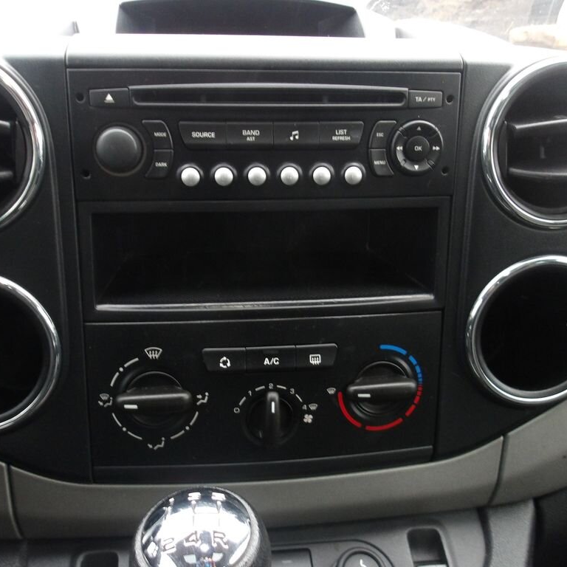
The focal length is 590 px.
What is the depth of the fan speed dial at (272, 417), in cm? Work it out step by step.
Opposite edges: (240, 410), (304, 410)
True span ~ 3.4 cm
Apparent span = 304 - 240 = 64 px
Distance from the camera = focal length * true span / apparent span = 590 * 3.4 / 64 = 31.3 cm
